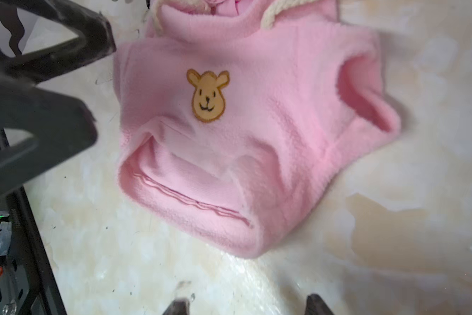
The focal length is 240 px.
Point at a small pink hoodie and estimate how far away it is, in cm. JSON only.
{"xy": [246, 136], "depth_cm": 13.9}
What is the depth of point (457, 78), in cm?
10.2
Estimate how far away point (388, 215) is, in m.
0.107
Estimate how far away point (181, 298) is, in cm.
15.5
